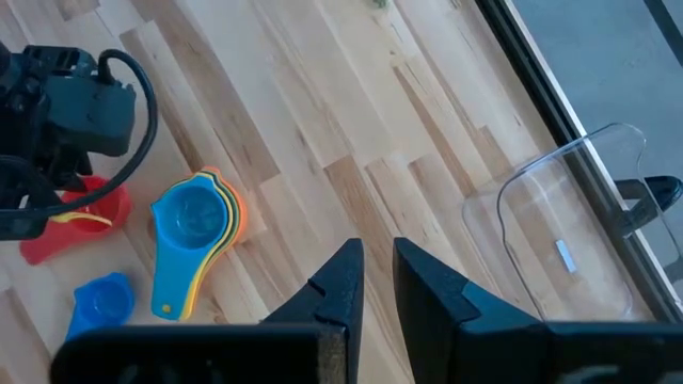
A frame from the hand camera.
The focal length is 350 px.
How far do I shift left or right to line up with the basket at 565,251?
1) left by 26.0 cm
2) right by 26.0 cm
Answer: 2
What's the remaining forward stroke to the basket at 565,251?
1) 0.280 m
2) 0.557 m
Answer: 1
